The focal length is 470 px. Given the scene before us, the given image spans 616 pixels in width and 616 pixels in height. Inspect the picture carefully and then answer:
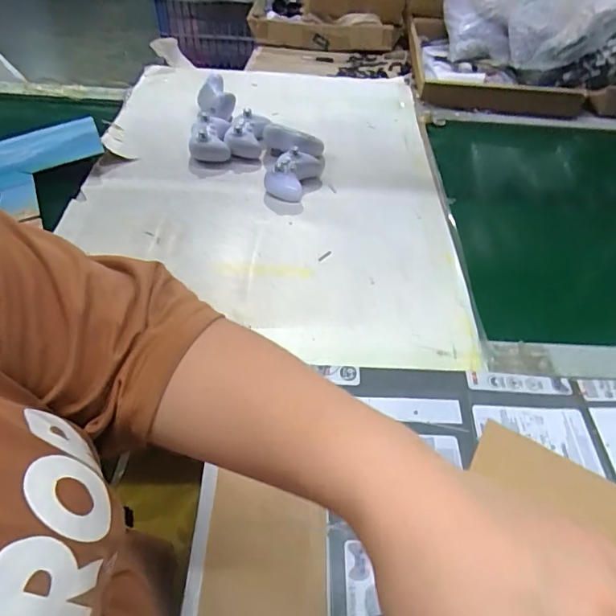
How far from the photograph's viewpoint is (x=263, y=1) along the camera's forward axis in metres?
1.597

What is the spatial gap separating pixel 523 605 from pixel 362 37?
1426 mm

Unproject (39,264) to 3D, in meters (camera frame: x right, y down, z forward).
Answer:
(-0.132, -0.021, 0.232)

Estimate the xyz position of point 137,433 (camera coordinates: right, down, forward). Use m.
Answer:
(-0.094, 0.070, 0.261)

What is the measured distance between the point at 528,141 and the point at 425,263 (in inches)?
25.44

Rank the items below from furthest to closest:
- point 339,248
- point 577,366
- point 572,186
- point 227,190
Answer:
point 572,186 > point 227,190 > point 339,248 > point 577,366

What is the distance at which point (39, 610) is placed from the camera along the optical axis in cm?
17.6

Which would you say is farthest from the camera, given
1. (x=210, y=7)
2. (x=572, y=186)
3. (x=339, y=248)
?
(x=210, y=7)

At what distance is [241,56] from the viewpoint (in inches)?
79.87

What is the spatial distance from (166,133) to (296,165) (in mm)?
290

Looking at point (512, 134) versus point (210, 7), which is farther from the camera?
point (210, 7)

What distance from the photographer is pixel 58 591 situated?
184 mm

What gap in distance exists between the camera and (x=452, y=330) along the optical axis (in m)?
0.612

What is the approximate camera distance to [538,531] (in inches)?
6.41

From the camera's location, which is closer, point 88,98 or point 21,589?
point 21,589

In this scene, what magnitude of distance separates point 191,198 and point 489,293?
1.222 metres

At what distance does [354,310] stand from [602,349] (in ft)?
1.075

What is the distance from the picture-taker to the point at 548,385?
575mm

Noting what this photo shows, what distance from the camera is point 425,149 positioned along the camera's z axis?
0.909 metres

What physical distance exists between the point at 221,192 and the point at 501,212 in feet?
3.096

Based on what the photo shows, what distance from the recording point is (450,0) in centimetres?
111.3

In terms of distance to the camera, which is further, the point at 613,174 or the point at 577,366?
the point at 613,174

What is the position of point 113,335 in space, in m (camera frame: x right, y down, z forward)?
(-0.101, 0.014, 0.245)
